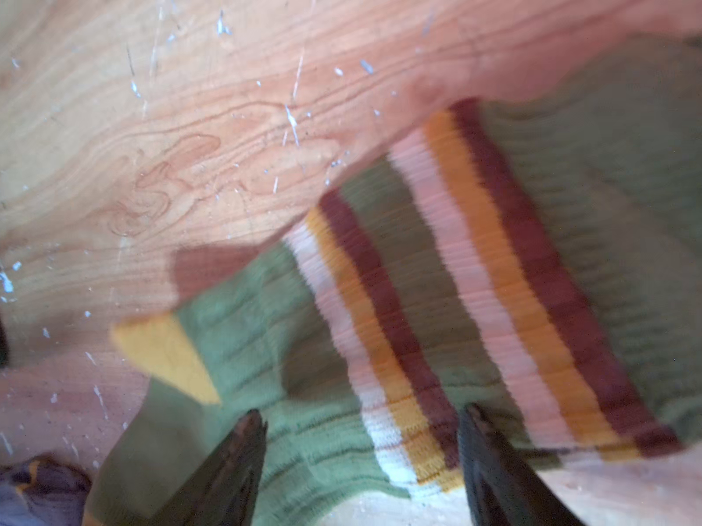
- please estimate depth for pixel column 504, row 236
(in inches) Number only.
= 3.1
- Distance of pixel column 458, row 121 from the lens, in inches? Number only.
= 3.1
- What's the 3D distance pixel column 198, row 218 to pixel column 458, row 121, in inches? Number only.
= 4.3
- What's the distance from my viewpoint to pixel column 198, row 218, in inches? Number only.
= 5.1
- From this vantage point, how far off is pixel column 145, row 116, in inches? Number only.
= 5.1
